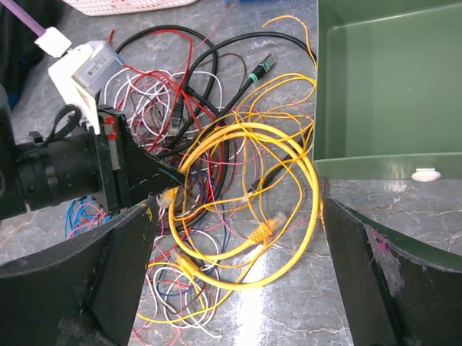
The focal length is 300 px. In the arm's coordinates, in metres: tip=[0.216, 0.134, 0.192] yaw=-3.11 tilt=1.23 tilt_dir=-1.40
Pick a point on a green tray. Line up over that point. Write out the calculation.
Green tray: at (404, 91)
Going straight down, the gripper lands at: (306, 236)
Offset right in the image: about 0.112 m
Offset up in the image: about 0.145 m
Image right, in the arm's axes = (cos(yaw), sin(yaw)) = (cos(-3.11), sin(-3.11)) = (-1.000, -0.032)
Image up, in the arm's axes = (-sin(yaw), cos(yaw)) = (0.032, -1.000)
Move = offset right * image right + offset up * image up = 0.112 * (-1.000, -0.032) + 0.145 * (0.032, -1.000) = (-0.107, -0.149) m
New position = tip + move = (0.216, 0.134) + (-0.107, -0.149) = (0.109, -0.015) m
Distance to move = sqrt((-0.107)^2 + (-0.149)^2) = 0.183 m
Lined up before moving (within 0.02 m)? 0.183 >= 0.02, so no
